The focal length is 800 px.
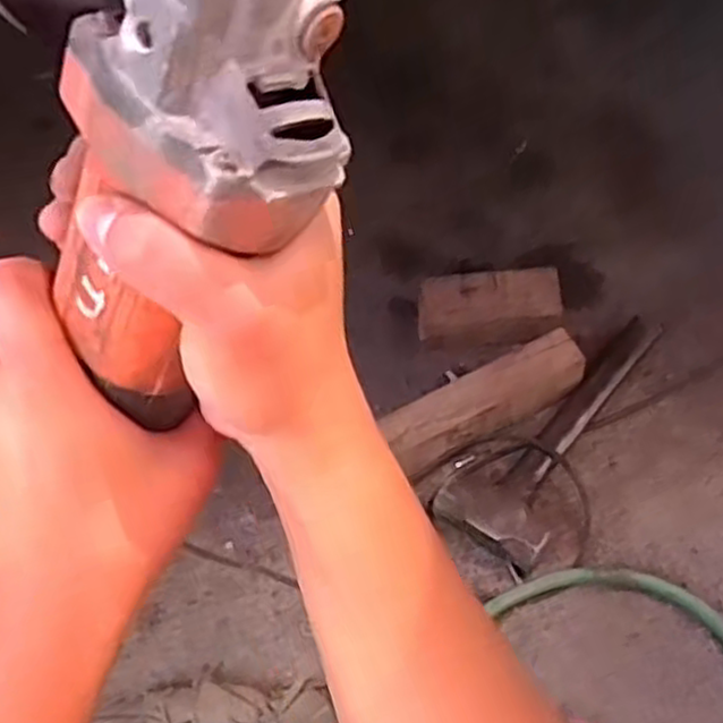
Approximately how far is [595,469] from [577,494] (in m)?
0.035

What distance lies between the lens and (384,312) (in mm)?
936

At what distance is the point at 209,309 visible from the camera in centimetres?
25.7

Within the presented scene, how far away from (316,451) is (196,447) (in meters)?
0.060

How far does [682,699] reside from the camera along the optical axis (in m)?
0.651

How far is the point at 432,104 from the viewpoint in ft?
3.824

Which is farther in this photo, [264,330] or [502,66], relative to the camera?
[502,66]

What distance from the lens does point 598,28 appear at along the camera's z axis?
3.730ft

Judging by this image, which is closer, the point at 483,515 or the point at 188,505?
the point at 188,505

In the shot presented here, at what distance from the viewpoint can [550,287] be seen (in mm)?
880

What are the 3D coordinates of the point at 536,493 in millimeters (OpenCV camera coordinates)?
(177, 135, 781)

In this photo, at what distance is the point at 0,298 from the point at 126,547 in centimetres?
9.6

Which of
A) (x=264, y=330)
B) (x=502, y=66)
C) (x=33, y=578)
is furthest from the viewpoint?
(x=502, y=66)

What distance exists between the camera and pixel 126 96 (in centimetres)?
24.0

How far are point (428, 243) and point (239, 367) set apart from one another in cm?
76.0

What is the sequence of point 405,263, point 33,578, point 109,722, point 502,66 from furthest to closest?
1. point 502,66
2. point 405,263
3. point 109,722
4. point 33,578

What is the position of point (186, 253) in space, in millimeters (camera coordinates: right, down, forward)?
(-49, -28, 251)

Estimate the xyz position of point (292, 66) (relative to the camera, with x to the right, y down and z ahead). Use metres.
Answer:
(-0.017, -0.080, 0.254)

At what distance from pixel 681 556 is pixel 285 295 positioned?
592mm

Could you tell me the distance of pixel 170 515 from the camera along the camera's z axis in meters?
0.316

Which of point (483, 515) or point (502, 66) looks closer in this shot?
point (483, 515)

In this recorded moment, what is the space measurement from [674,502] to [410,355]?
1.075 ft

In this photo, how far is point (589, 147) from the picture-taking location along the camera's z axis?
103.3cm
